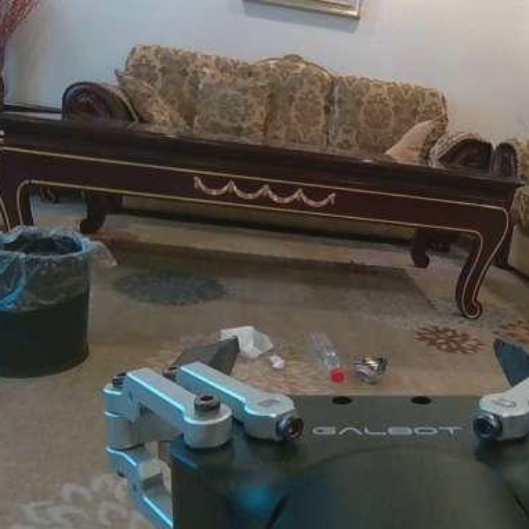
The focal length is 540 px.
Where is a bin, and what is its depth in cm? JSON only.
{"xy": [32, 299], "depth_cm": 109.3}
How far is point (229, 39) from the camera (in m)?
3.621
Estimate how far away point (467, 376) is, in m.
1.423
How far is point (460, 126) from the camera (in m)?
3.876
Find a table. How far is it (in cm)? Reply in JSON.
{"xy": [253, 180], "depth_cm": 173.6}
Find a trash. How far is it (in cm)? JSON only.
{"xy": [326, 355], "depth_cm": 132.0}
